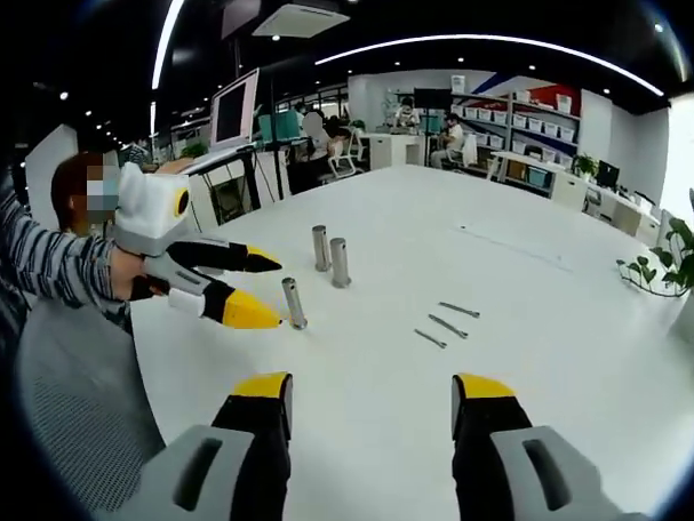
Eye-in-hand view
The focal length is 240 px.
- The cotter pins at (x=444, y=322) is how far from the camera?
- Approximately 9.7 in.
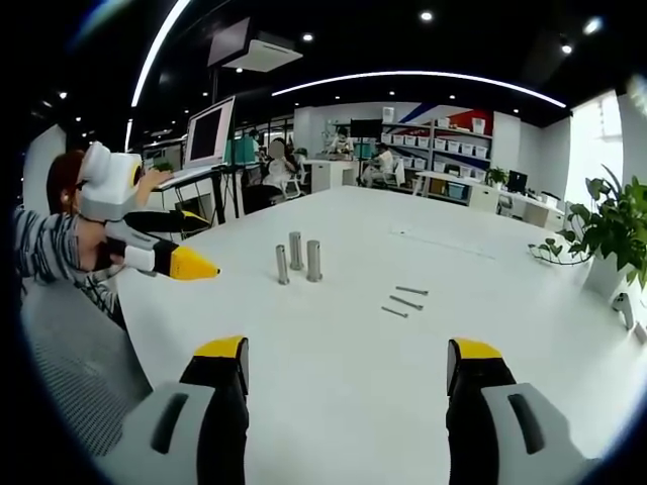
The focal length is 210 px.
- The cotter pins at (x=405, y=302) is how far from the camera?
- Approximately 11.5 in.
